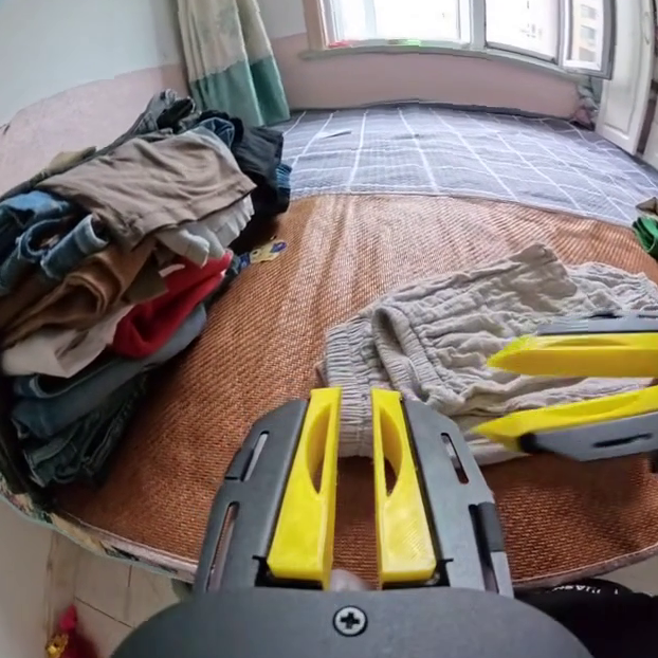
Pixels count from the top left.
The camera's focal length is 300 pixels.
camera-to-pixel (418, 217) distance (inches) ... 52.3
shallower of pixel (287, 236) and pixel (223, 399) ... pixel (223, 399)
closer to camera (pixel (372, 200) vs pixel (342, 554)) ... pixel (342, 554)
